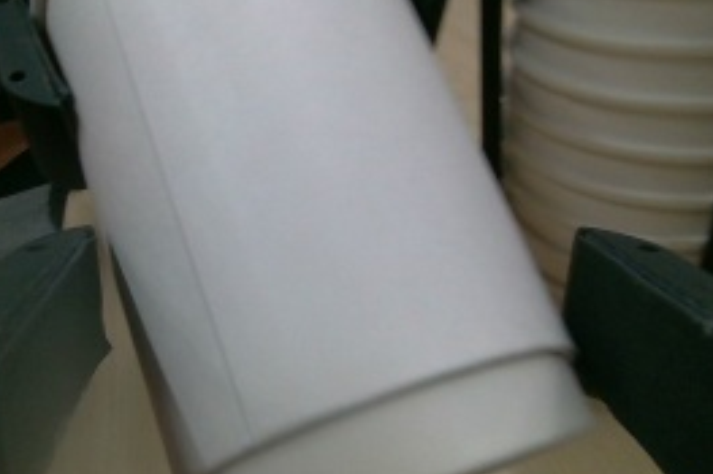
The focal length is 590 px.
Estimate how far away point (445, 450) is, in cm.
7.4
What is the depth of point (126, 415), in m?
0.213
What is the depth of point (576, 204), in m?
0.163
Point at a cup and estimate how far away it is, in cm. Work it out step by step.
Location: (302, 209)
Edges: (108, 244), (469, 137)
Span in pixels = sqrt((469 - 108)^2 + (244 - 137)^2) = 377 px
True span ≈ 5.5 cm
Distance from the camera = focal length * true span / span in pixels = 590 * 5.5 / 377 = 8.6 cm
